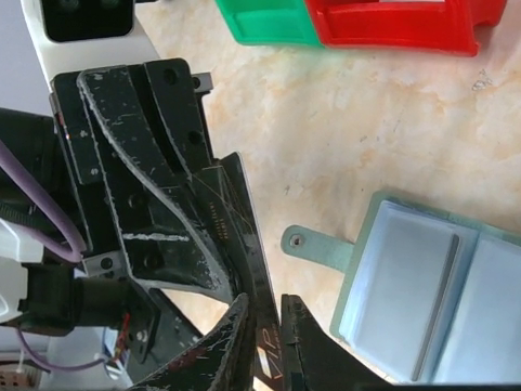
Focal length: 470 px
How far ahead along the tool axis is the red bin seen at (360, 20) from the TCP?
roughly 8.1 inches

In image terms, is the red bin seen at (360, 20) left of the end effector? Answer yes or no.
no

